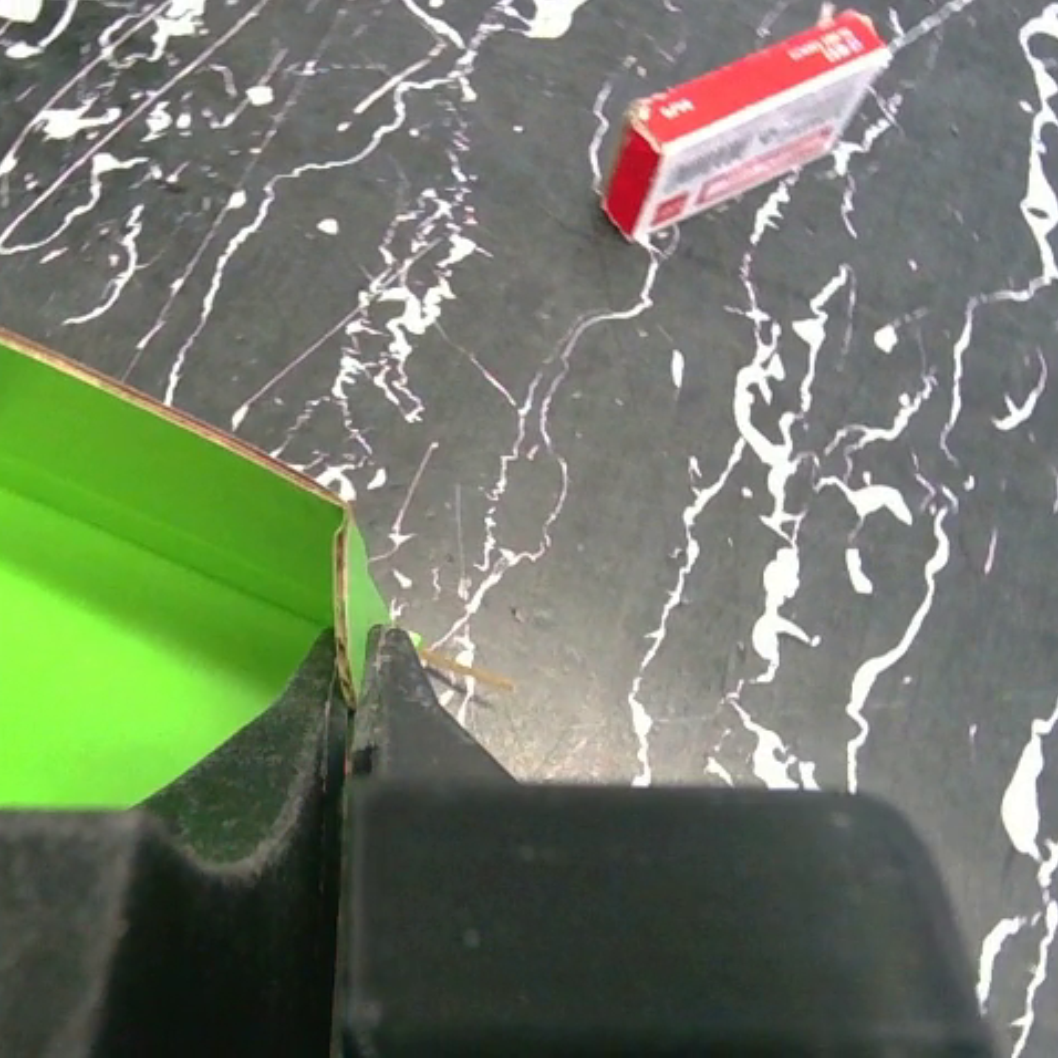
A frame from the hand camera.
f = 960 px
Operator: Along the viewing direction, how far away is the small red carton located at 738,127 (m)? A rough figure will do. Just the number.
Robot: 0.24
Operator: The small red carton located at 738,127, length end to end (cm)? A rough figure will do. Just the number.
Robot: 8
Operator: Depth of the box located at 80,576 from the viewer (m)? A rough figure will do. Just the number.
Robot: 0.22
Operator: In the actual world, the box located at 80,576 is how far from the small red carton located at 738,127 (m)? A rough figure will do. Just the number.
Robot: 0.19
